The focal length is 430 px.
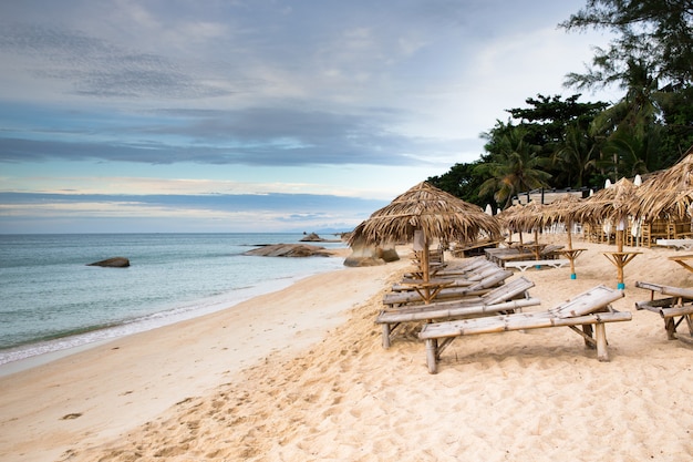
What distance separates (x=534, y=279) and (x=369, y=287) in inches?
203

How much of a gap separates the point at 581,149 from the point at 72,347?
3414 centimetres

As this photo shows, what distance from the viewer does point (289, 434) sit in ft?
13.0

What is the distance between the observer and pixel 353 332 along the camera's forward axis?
749 centimetres

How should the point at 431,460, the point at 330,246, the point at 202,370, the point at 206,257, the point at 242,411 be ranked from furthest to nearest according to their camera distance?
the point at 330,246
the point at 206,257
the point at 202,370
the point at 242,411
the point at 431,460

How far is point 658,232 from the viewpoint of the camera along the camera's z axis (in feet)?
50.4

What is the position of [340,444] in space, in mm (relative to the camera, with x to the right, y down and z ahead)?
(-50, 1771, 3592)

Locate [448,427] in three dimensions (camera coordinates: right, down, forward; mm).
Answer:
(860, 1646, 3639)

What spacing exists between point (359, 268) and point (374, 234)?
15.1m

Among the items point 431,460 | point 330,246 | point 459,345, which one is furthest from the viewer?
point 330,246

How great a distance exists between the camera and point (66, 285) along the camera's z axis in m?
20.8

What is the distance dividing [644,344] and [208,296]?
14640 millimetres

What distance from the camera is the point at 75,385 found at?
6953mm

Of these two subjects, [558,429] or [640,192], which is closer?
[558,429]

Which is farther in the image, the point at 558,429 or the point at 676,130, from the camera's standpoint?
the point at 676,130

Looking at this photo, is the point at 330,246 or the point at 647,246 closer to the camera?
the point at 647,246

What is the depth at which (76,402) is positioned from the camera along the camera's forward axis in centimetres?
613

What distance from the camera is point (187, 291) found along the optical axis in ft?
59.2

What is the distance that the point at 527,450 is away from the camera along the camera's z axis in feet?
10.5

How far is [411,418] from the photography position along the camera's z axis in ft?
12.8

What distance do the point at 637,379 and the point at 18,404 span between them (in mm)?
7918

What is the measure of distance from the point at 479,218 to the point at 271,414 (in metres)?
4.40

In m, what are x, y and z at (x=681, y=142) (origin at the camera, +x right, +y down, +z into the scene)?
(21.93, -5.80, 28.38)
